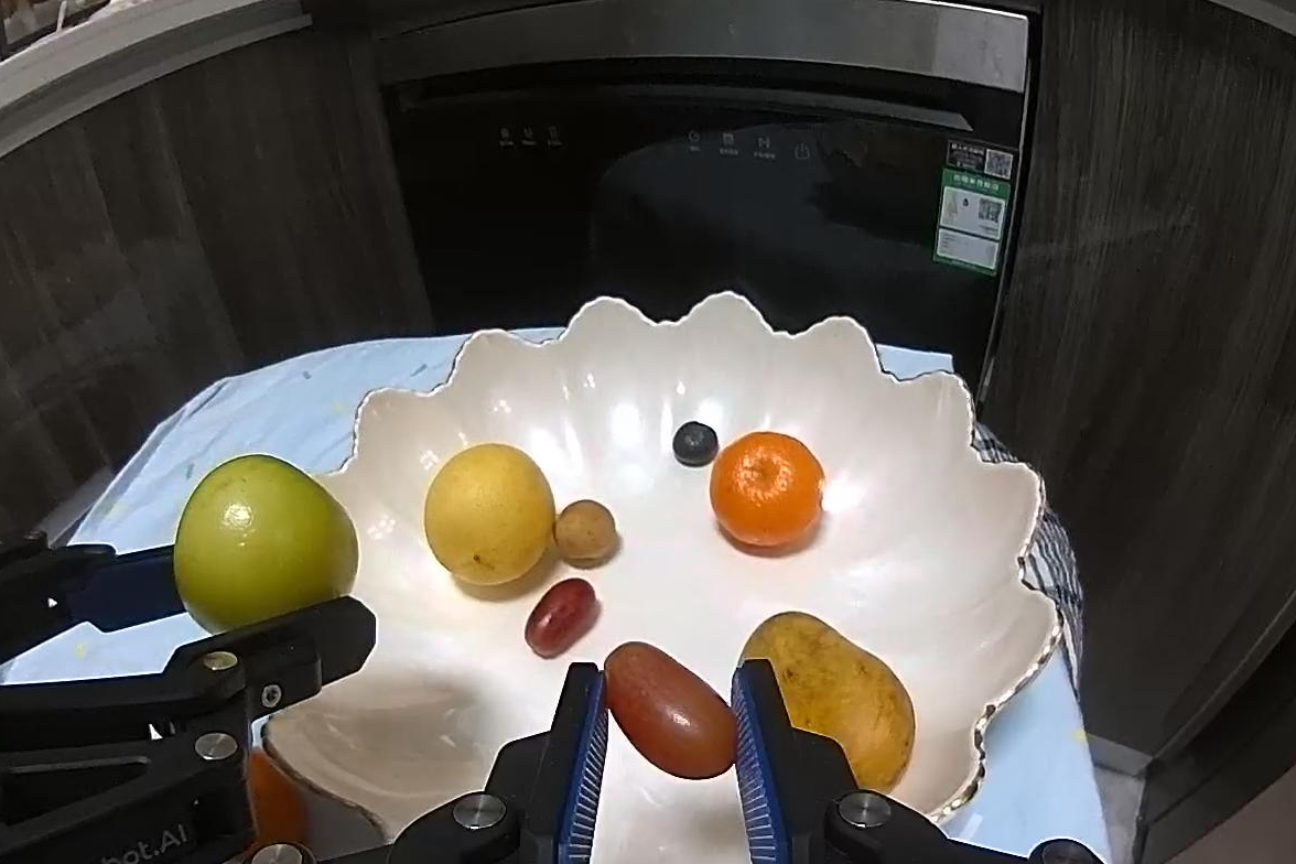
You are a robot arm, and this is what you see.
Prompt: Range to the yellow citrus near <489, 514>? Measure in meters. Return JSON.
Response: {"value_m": 0.252}

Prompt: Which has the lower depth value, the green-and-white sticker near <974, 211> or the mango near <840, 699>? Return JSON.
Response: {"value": "mango"}

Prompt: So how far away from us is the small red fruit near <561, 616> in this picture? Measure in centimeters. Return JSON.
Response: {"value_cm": 25.1}

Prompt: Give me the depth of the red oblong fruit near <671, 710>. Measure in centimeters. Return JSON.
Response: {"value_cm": 11.4}

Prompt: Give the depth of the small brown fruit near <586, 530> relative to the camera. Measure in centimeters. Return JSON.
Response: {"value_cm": 27.5}

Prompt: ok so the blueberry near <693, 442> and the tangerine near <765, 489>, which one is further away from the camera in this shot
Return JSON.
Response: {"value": "blueberry"}

